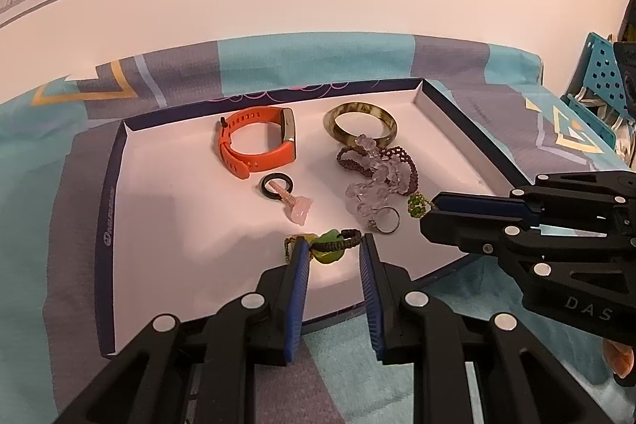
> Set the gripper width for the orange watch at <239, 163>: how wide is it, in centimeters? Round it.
6 cm
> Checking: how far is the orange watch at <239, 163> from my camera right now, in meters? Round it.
0.20 m
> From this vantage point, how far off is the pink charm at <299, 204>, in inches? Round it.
7 in
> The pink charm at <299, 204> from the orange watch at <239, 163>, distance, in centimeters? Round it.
5 cm
